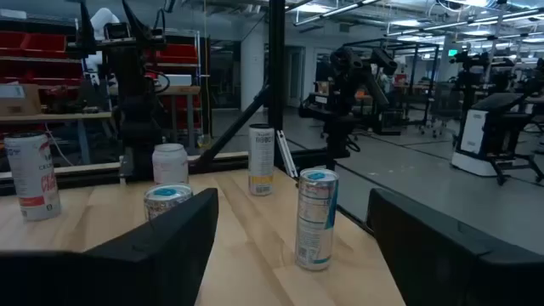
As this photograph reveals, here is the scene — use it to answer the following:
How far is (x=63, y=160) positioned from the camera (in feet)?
10.249

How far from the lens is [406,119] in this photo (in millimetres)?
5281

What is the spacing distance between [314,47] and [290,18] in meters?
0.717

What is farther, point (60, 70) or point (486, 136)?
point (486, 136)

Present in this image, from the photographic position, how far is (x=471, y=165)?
11.898 feet

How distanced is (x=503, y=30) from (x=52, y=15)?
7.476 metres

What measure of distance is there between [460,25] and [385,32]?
4.295ft

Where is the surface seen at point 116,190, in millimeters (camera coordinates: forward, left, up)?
(641, 368, -83)

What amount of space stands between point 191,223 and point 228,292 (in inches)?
12.21

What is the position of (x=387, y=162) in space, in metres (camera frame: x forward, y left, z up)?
(4.035, -1.667, -0.107)

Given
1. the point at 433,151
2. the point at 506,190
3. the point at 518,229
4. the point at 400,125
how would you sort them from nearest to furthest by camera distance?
the point at 518,229
the point at 506,190
the point at 433,151
the point at 400,125

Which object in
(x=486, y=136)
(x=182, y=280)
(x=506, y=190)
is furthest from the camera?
(x=486, y=136)

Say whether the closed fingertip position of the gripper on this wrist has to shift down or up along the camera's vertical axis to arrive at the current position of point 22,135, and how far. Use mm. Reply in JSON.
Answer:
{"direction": "up", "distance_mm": 54}

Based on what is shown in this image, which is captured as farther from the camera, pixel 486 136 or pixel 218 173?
pixel 486 136

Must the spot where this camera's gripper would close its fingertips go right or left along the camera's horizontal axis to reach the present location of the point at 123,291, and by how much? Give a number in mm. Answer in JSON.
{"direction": "left", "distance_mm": 37}

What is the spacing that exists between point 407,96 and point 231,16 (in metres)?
3.740

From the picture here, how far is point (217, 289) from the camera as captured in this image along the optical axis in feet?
1.147

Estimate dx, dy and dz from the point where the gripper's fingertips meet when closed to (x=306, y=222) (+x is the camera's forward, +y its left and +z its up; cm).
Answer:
(26.1, -3.4, -7.1)

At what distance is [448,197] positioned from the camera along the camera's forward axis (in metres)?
2.900

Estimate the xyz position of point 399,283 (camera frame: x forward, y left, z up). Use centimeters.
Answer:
(8.7, -4.0, -4.1)

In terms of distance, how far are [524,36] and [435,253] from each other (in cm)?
699.6

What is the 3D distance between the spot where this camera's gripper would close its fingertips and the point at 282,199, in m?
0.517

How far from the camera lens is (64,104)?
2521 millimetres

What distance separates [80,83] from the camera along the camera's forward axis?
291.3 centimetres

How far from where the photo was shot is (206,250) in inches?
3.71

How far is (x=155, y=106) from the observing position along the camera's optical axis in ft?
2.262

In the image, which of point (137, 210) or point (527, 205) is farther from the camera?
point (527, 205)
